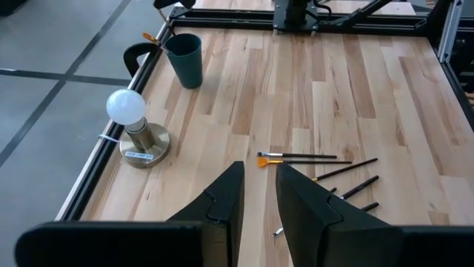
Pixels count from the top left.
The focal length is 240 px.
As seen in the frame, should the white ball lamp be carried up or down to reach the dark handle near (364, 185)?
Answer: down
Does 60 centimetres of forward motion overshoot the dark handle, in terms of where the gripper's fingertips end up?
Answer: yes
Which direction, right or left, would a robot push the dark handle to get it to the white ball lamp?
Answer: left
